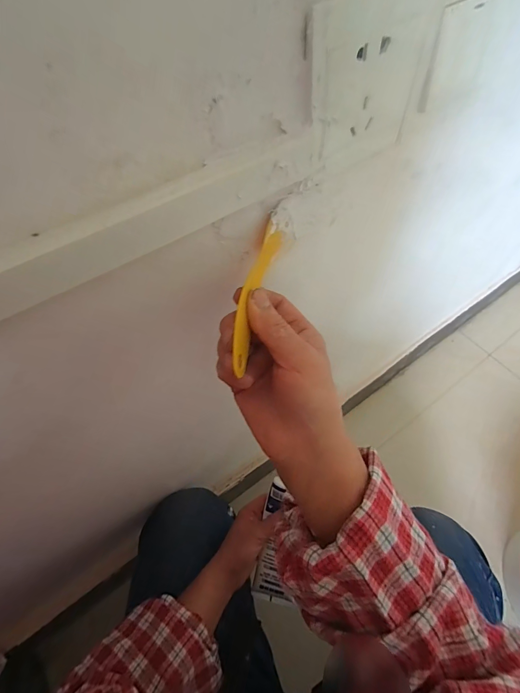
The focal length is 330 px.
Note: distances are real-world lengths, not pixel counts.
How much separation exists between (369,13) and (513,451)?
86.4cm

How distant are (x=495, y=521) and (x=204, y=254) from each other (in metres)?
0.817

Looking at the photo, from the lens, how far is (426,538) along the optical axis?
231 mm

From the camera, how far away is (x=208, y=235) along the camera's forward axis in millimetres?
193

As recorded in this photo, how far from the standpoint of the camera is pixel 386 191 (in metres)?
0.265

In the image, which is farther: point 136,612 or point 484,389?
point 484,389

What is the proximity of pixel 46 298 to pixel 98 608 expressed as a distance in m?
0.791

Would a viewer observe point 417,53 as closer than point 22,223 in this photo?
No

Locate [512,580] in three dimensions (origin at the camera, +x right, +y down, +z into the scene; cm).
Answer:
(45.6, 41.6, 61.5)

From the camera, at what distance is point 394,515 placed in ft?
0.713

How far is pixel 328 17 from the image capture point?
0.133 metres

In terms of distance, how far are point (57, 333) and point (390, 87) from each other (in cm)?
24.1

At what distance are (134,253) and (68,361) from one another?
9.6 centimetres

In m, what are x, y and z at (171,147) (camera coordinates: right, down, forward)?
(-0.041, -0.093, 0.144)

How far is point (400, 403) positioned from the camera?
31.49 inches

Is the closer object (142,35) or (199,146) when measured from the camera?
(142,35)

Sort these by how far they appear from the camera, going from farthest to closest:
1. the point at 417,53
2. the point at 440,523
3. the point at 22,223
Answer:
the point at 440,523 → the point at 417,53 → the point at 22,223

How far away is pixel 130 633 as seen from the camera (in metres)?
0.369

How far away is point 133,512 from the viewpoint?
20.21 inches

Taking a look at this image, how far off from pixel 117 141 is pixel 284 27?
8.9cm

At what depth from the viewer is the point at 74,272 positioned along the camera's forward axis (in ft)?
0.485

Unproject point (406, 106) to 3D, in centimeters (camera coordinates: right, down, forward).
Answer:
(9.8, -16.0, 20.1)

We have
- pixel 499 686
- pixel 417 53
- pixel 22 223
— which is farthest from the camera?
pixel 499 686
